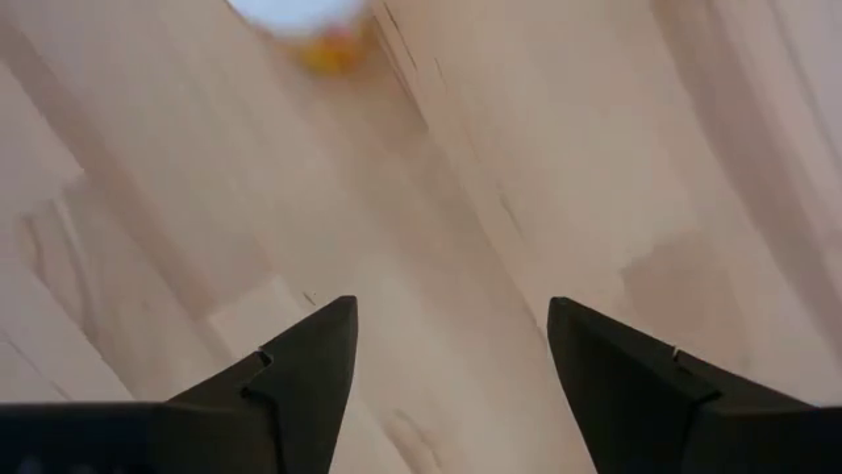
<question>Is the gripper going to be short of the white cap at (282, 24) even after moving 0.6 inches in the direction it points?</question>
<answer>Yes.</answer>
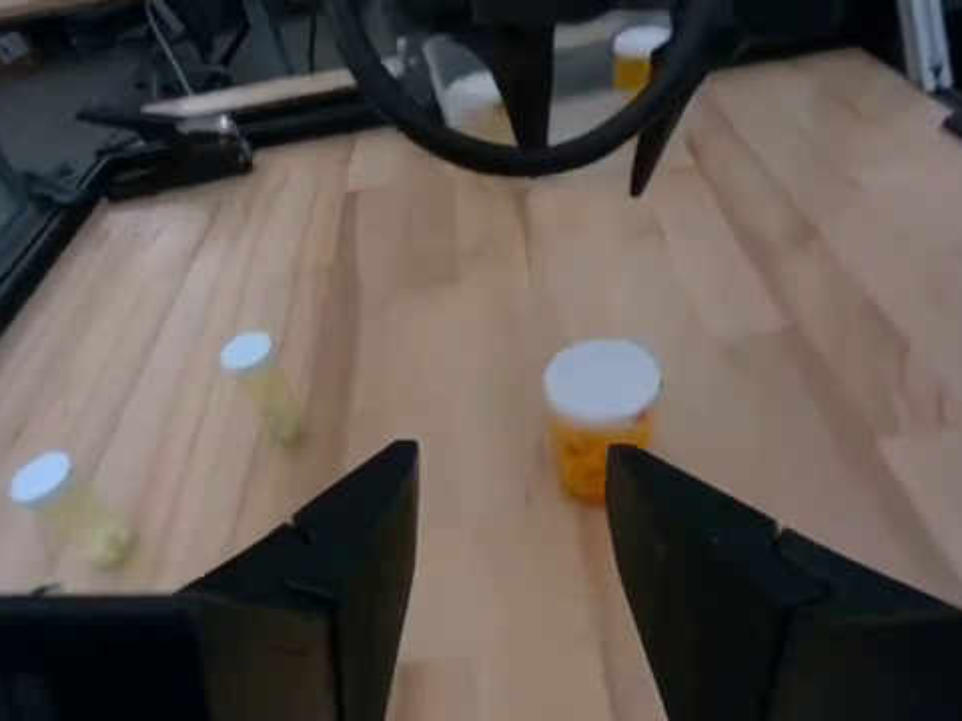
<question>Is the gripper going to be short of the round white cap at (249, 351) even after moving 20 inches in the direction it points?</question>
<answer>No.</answer>
